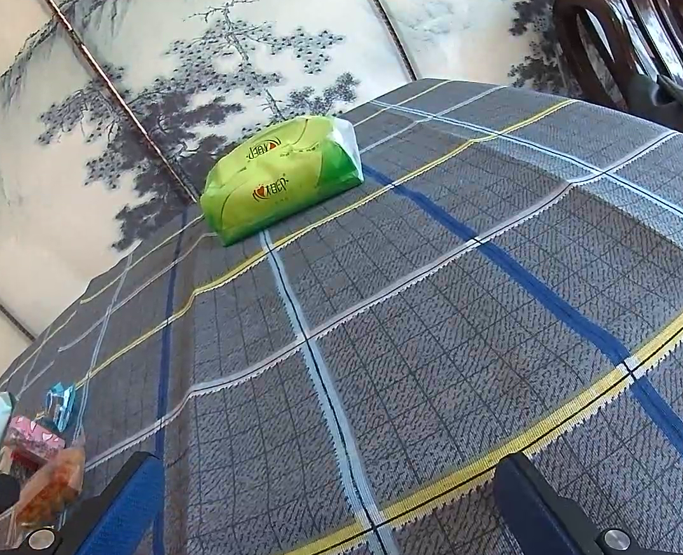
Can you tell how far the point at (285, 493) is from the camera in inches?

approximately 5.3 inches

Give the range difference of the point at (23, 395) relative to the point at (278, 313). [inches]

approximately 5.8 inches

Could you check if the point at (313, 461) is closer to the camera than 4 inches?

no

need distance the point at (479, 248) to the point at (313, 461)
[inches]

approximately 5.3 inches

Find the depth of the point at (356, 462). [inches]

approximately 5.3 inches

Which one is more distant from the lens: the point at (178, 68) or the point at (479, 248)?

the point at (178, 68)

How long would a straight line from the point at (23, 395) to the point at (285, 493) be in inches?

approximately 18.8 inches

